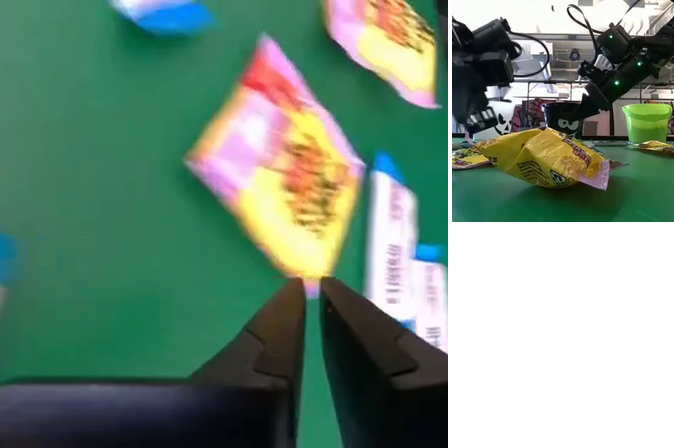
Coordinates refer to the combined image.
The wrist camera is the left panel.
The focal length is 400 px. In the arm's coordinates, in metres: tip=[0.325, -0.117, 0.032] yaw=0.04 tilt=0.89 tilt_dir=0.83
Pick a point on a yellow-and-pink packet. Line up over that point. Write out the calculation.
Yellow-and-pink packet: pixel (283, 175)
Spot straight below the gripper: (228, 303)
Gap right in the image ≈ 0.015 m
Gap up in the image ≈ 0.046 m
Image right, in the arm's axes = (cos(yaw), sin(yaw)) = (cos(0.04), sin(0.04)) = (0.999, 0.040)
Image up, in the arm's axes = (-sin(yaw), cos(yaw)) = (-0.040, 0.999)
Move = gap right × image right + gap up × image up = 0.015 × (0.999, 0.040) + 0.046 × (-0.040, 0.999) = (0.013, 0.047) m
Goal = tip + move = (0.325, -0.117) + (0.013, 0.047) = (0.338, -0.070) m
Distance to move = √(0.013² + 0.047²) = 0.049 m
Lined up already (within 0.02 m)? 0.049 ≥ 0.02, so no
